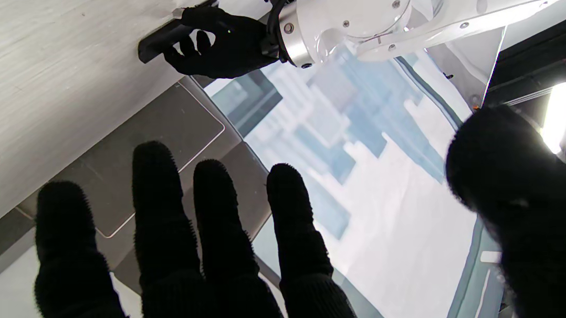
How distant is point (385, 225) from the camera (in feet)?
2.71

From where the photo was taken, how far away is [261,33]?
34.8 centimetres

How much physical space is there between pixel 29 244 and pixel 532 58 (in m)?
5.03

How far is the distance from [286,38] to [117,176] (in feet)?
1.38

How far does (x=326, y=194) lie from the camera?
763 millimetres

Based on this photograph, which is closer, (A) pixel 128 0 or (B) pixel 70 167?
(A) pixel 128 0

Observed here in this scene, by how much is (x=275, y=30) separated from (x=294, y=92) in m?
0.47

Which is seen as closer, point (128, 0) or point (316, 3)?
point (128, 0)

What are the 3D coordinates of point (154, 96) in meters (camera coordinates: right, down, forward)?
(-0.267, -0.130, 0.570)

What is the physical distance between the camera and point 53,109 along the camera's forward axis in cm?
30.3

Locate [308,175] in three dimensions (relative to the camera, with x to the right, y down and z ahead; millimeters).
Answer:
(64, 41, 753)

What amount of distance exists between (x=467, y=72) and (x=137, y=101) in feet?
6.35

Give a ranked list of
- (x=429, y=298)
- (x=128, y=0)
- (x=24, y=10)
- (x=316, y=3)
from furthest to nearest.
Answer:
(x=429, y=298)
(x=316, y=3)
(x=128, y=0)
(x=24, y=10)

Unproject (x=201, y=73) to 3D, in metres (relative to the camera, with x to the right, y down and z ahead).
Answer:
(-0.113, -0.118, 0.386)

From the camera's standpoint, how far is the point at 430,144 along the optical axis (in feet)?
3.34

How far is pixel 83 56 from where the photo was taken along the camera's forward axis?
273 mm

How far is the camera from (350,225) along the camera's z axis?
0.77m

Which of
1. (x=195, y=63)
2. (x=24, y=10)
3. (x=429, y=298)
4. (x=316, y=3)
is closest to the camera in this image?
(x=24, y=10)

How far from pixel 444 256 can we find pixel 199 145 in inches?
31.10

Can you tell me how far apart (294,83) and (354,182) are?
0.32m

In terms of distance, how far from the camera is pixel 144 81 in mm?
460

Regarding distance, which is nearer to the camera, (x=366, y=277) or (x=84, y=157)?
(x=84, y=157)

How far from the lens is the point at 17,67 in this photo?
0.21 m
